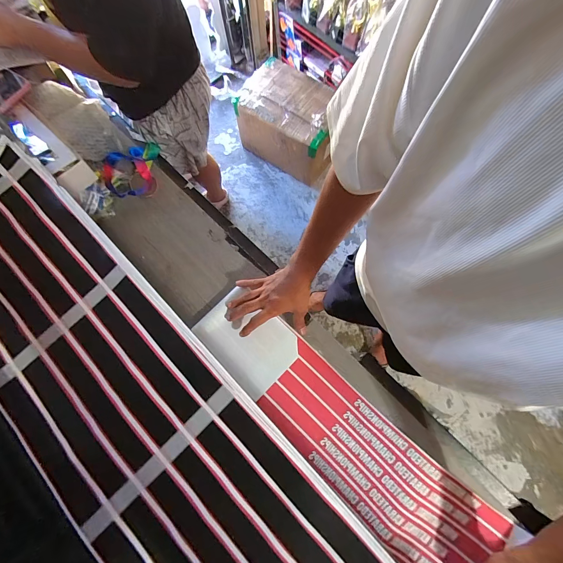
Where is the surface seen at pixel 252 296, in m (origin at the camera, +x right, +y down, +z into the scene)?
(-0.060, 0.031, 0.621)

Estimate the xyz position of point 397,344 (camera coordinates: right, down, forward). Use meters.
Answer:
(0.176, 0.096, 0.448)

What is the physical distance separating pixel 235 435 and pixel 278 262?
1.27 meters

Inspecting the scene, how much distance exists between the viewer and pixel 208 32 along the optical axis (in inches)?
76.44

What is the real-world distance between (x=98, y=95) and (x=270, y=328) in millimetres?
893

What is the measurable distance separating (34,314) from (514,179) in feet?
1.70

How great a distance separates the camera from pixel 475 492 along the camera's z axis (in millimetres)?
580

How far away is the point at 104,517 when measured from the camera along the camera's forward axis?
313mm

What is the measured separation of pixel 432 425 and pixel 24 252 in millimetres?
806

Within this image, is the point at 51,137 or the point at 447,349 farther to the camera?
the point at 51,137

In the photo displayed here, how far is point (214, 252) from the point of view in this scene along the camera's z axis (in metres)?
0.72

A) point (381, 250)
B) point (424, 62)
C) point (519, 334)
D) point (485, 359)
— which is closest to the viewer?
point (424, 62)

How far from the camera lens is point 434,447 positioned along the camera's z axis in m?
0.62

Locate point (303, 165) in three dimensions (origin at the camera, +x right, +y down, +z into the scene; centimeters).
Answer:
(11.2, -59.7, 152.9)

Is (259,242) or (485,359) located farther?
(259,242)

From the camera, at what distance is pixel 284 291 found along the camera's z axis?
57.8 cm

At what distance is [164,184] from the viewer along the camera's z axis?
2.519 feet

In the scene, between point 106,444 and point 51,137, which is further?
point 51,137

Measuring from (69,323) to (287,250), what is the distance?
1.28 m

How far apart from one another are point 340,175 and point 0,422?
52.0 centimetres

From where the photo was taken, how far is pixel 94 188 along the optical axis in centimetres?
68.1

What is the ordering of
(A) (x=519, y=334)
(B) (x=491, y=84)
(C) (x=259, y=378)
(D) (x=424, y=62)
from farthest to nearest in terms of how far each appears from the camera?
1. (C) (x=259, y=378)
2. (A) (x=519, y=334)
3. (D) (x=424, y=62)
4. (B) (x=491, y=84)

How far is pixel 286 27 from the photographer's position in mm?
1399
